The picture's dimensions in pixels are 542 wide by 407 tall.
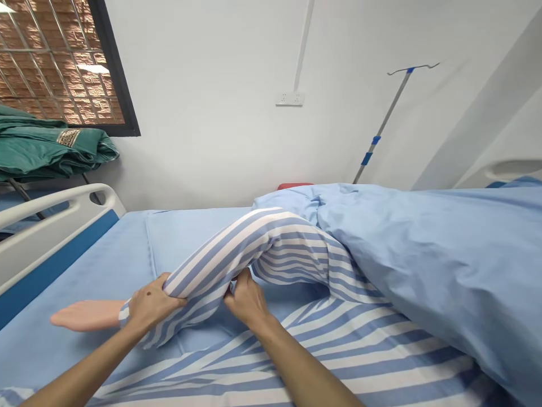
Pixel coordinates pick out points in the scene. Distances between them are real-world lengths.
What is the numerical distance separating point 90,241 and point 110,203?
26.0 centimetres

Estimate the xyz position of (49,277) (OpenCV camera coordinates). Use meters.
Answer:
(-0.638, 0.289, 0.371)

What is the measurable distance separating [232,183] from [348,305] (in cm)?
99.1

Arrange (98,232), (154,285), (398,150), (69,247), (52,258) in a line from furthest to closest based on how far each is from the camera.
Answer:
1. (398,150)
2. (98,232)
3. (69,247)
4. (52,258)
5. (154,285)

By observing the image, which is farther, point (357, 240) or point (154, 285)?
point (357, 240)

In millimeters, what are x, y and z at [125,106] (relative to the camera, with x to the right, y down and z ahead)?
(-866, -783, 875)

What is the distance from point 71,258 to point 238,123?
1228mm

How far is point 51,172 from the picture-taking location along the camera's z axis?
0.661 metres

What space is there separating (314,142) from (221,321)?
1.350 metres

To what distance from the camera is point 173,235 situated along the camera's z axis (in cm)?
66.4

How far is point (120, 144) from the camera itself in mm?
970

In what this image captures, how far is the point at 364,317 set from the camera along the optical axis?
1.308ft

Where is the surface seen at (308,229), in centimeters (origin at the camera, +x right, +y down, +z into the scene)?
(6.3, 6.3, 34.6)

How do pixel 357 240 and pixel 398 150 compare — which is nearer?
pixel 357 240

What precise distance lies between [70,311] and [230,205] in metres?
1.066

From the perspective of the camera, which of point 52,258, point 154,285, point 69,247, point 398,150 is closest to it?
point 154,285

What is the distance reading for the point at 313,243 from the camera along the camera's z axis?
0.350m

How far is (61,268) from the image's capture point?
1.340 ft

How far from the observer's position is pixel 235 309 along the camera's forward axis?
0.318 meters

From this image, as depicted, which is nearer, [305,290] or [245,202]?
[305,290]

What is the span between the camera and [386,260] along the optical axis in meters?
0.363

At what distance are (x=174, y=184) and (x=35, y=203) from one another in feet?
2.601

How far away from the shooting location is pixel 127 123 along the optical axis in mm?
942
